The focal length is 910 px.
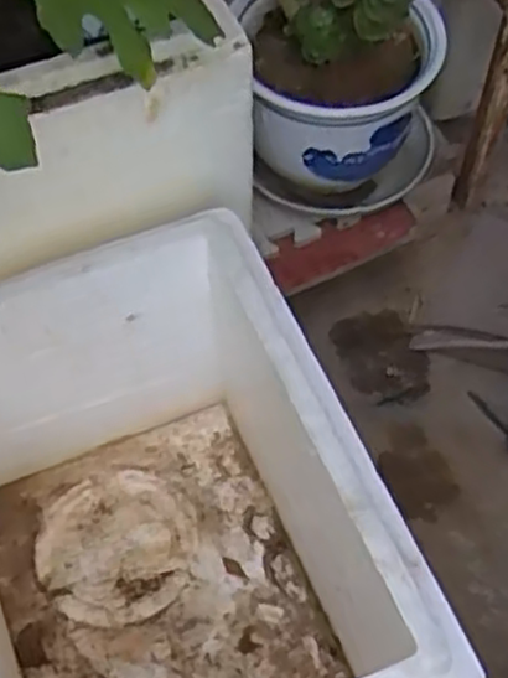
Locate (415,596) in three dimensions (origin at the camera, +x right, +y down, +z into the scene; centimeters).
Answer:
(11.5, 18.3, 63.4)

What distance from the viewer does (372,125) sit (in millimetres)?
937

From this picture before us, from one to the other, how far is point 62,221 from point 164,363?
0.180 meters

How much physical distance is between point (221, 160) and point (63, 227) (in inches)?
6.01

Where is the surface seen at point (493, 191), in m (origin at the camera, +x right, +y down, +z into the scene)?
(0.327, -0.200, 1.251)

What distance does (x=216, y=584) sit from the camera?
93.1cm

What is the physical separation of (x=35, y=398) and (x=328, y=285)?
42.2 centimetres

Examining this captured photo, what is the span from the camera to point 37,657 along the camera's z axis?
89.7cm

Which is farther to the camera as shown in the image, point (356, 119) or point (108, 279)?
point (356, 119)

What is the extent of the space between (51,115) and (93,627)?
0.501 meters

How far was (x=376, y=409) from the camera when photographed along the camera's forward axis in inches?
42.20

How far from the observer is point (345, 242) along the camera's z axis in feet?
3.439

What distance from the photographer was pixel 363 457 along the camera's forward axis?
69.7 centimetres

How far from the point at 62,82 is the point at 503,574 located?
25.93 inches

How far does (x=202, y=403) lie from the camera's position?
1.009 meters

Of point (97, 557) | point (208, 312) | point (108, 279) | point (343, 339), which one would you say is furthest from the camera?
point (343, 339)

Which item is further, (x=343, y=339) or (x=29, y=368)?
(x=343, y=339)

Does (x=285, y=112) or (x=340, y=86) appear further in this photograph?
(x=340, y=86)

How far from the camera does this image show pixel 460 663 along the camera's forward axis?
0.613m

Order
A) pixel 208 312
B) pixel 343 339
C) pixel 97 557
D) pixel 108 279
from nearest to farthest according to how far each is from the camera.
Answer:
pixel 108 279
pixel 208 312
pixel 97 557
pixel 343 339

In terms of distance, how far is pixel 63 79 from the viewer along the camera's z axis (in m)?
0.733

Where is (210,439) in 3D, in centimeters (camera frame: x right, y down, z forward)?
(-4.9, 11.2, 101.1)

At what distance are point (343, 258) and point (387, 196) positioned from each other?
87 mm
